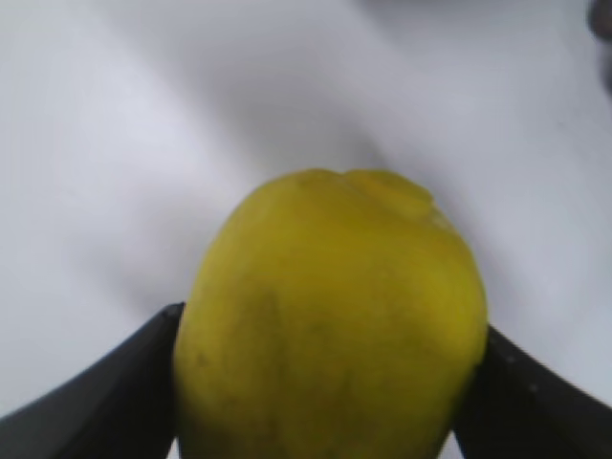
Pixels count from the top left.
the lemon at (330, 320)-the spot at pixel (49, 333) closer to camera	the lemon at (330, 320)
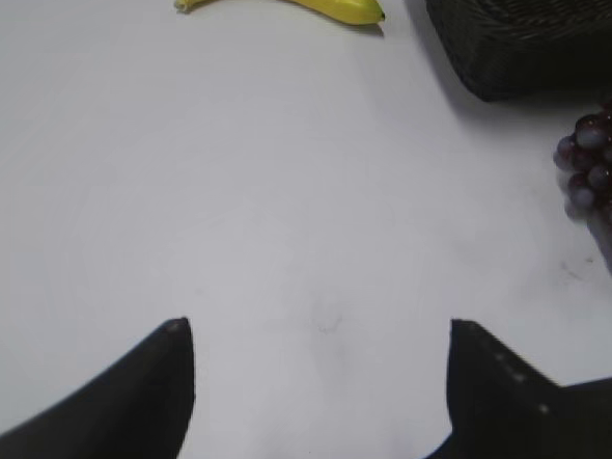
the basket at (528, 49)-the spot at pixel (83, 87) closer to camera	the basket at (528, 49)
